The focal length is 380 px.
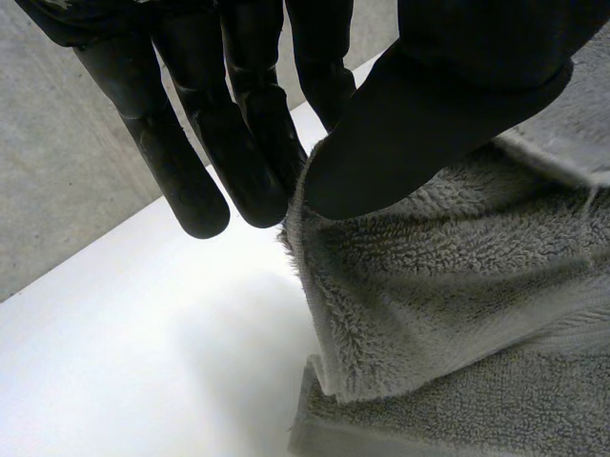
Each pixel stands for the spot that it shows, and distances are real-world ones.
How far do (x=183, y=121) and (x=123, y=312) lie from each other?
14.35 inches

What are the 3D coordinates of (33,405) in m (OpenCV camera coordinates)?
(-0.223, 0.142, 0.304)

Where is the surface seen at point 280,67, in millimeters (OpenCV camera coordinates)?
(-48, -313, 707)

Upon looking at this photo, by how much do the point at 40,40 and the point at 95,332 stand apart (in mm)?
394

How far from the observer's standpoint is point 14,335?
0.417m

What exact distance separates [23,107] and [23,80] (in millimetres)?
33

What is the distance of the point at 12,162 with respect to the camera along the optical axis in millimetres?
490

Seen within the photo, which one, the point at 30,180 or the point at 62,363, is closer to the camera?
the point at 62,363

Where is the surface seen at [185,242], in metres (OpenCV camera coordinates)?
(-0.141, 0.012, 0.436)

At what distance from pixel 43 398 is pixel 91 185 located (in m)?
0.338

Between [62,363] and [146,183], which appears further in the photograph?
[146,183]

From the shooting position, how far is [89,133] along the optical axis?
53.6cm

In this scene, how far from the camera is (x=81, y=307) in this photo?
0.409 metres

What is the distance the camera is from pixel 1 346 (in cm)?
40.9

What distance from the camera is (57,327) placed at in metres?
0.393

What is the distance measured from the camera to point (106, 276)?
44.7 centimetres

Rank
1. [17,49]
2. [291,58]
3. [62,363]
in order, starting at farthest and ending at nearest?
1. [291,58]
2. [17,49]
3. [62,363]

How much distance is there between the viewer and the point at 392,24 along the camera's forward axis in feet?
2.838

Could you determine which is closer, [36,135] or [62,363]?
[62,363]

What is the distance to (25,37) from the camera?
1.545 ft

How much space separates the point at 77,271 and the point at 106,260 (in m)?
0.046

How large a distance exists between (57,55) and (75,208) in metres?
0.209

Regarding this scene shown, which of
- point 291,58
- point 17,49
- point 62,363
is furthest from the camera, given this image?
point 291,58
